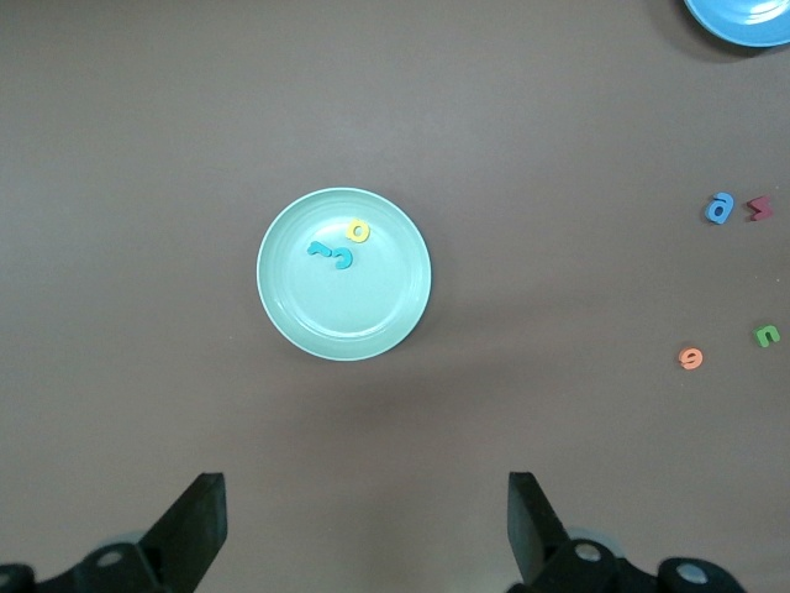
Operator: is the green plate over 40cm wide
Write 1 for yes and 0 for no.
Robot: 0
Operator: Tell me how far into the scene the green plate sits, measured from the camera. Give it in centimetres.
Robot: It's roughly 56.6cm from the lens.
